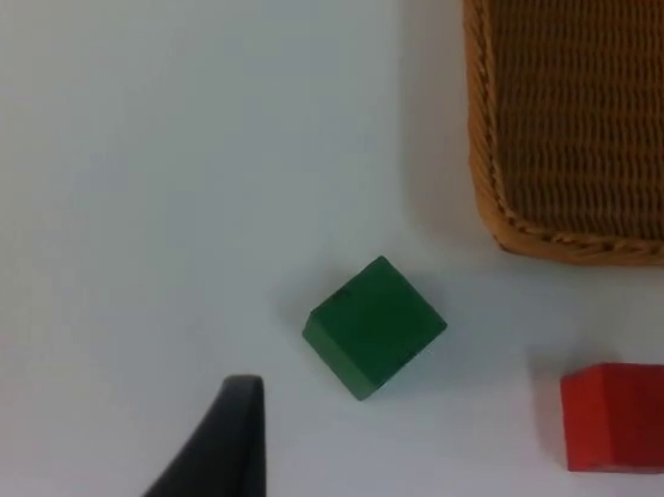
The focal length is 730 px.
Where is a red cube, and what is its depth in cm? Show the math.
Location: (611, 400)
Edge pixels: (612, 363), (612, 471)
Span in the image = 471 − 363 = 108 px
Real span ≈ 5.0 cm
Distance = focal length × real span / span in the image = 730 × 5.0 / 108 = 33.8 cm
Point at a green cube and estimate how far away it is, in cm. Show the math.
Location: (375, 324)
Edge pixels: (328, 364), (414, 290)
Span in the image = √((414 − 328)² + (364 − 290)²) = 113 px
Real span ≈ 6.0 cm
Distance = focal length × real span / span in the image = 730 × 6.0 / 113 = 38.8 cm
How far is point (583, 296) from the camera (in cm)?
42.2
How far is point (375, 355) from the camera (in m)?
0.350
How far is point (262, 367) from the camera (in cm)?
39.2
